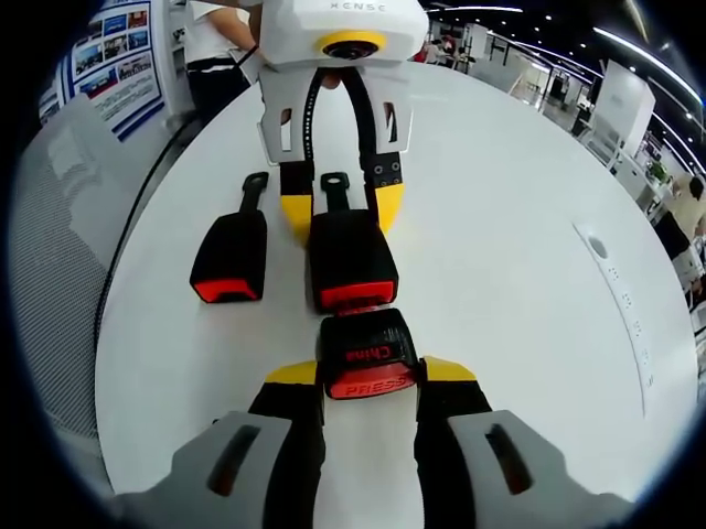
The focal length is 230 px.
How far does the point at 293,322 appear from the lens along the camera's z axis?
5.73 inches

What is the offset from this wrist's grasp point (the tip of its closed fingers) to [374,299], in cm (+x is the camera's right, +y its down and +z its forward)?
(0.3, -4.0, 1.5)

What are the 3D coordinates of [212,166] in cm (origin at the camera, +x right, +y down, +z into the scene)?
(-22.0, -14.0, 26.8)

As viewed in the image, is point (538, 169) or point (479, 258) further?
point (538, 169)

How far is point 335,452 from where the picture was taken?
0.324ft

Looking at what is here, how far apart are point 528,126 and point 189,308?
0.767 m

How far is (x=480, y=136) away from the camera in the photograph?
33.1 centimetres

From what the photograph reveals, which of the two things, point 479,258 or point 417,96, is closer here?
point 479,258

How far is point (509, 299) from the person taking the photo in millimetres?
160

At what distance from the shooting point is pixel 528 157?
314 millimetres

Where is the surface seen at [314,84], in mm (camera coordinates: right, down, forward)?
(-31, -116, 117)

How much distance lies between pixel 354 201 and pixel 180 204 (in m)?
0.220

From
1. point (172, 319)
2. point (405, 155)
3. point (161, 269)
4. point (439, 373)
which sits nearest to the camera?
point (439, 373)

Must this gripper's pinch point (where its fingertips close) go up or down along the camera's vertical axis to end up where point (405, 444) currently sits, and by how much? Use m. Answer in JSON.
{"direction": "down", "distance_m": 0.041}

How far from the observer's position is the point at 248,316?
145 millimetres

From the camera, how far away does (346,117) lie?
13.87 inches

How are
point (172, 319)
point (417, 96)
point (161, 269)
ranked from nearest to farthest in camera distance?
1. point (172, 319)
2. point (161, 269)
3. point (417, 96)

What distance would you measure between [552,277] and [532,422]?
138 mm

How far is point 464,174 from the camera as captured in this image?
25.3 cm

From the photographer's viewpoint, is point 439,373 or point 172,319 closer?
point 439,373

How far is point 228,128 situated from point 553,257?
0.574m

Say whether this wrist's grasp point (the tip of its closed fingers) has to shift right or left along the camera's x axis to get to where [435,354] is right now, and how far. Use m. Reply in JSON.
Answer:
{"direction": "right", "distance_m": 0.041}

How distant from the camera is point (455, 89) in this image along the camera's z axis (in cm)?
54.7

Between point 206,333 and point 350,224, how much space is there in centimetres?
13.0

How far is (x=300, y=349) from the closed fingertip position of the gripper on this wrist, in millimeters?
45

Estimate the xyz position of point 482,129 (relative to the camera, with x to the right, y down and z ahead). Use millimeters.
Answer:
(226, -255, 351)

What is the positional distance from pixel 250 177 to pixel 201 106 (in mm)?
1223
